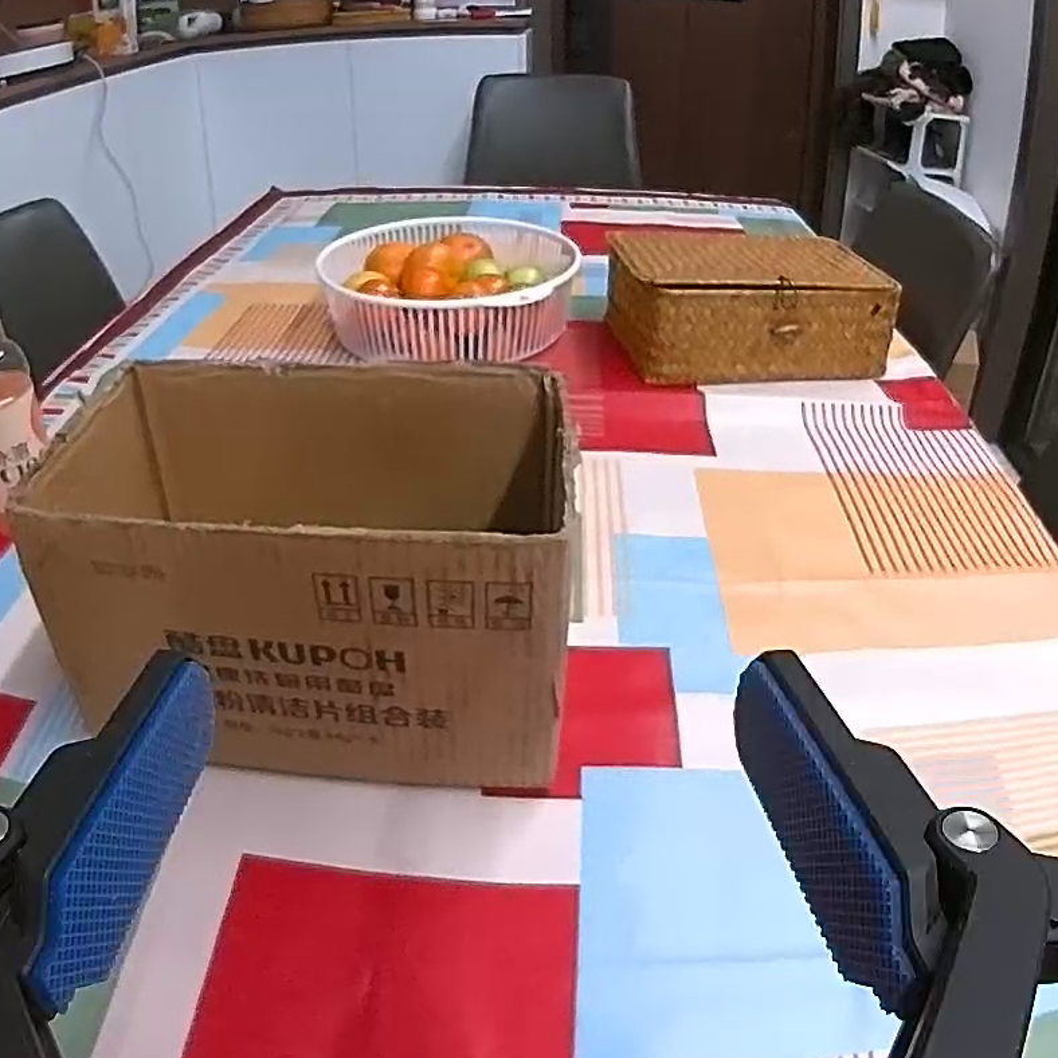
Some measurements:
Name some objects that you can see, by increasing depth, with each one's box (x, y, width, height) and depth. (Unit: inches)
1. open cardboard box: [9, 363, 566, 424]; 11.5 in
2. brown wicker box: [607, 231, 293, 153]; 26.5 in
3. orange fruit: [400, 262, 55, 39]; 28.3 in
4. white plastic fruit basket: [316, 218, 265, 145]; 28.4 in
5. dark gray chair: [853, 177, 145, 200]; 32.3 in
6. dark gray chair: [465, 74, 177, 115]; 70.6 in

